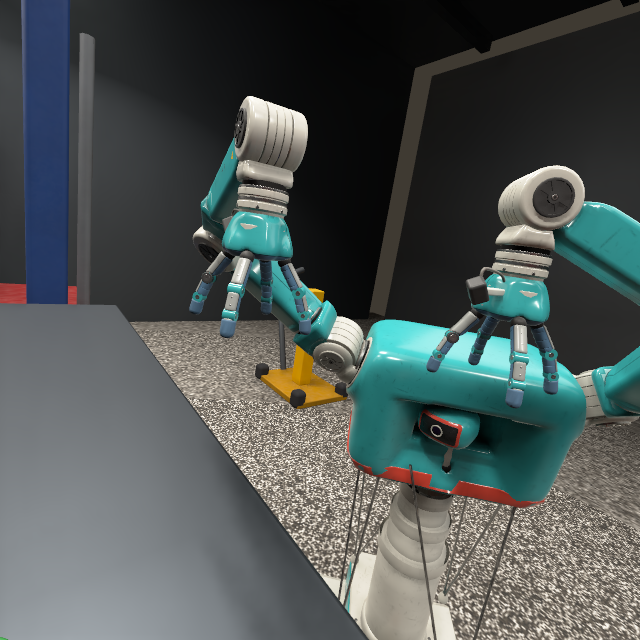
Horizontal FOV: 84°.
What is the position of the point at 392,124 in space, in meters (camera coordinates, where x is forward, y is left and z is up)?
(5.745, -1.170, 3.155)

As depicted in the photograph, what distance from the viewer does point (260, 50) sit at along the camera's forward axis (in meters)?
4.233

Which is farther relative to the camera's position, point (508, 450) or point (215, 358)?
point (215, 358)

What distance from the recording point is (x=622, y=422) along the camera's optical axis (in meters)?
0.669

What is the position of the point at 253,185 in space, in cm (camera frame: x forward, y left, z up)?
(39.6, 7.4, 15.0)

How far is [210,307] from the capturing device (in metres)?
4.681

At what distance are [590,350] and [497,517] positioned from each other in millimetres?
3431

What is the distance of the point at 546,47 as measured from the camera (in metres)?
4.594

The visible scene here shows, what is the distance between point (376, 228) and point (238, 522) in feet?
19.891

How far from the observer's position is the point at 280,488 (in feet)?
5.836

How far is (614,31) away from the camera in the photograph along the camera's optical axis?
4054mm

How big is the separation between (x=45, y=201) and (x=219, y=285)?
9.438 feet

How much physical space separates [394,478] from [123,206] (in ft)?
13.433

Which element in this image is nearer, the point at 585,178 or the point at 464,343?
the point at 464,343

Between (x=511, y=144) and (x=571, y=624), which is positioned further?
(x=511, y=144)

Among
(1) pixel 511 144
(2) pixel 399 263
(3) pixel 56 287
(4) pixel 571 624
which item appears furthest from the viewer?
(2) pixel 399 263

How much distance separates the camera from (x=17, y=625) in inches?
11.84

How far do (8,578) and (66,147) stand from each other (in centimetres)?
209.7

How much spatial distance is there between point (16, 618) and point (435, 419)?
61.9 centimetres

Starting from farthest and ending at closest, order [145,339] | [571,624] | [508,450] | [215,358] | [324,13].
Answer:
[324,13]
[145,339]
[215,358]
[571,624]
[508,450]

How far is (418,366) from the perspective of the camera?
66.3cm

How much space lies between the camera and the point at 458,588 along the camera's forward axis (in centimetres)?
138.3

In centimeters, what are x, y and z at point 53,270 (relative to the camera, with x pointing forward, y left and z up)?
(189.7, 142.0, 26.4)
